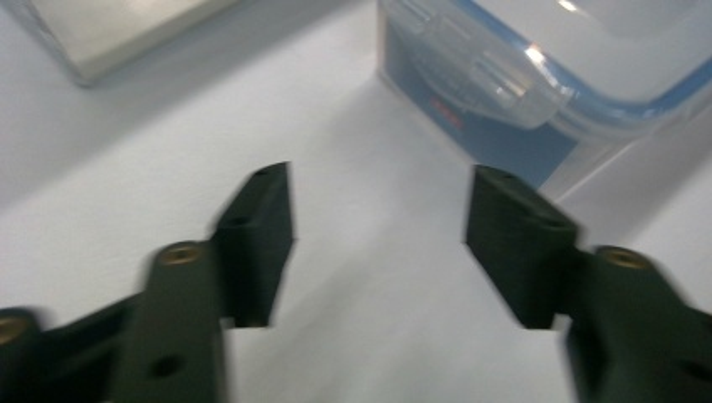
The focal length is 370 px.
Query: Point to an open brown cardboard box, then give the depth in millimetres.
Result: I can't see the open brown cardboard box here.
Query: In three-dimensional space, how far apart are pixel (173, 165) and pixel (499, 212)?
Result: 147 mm
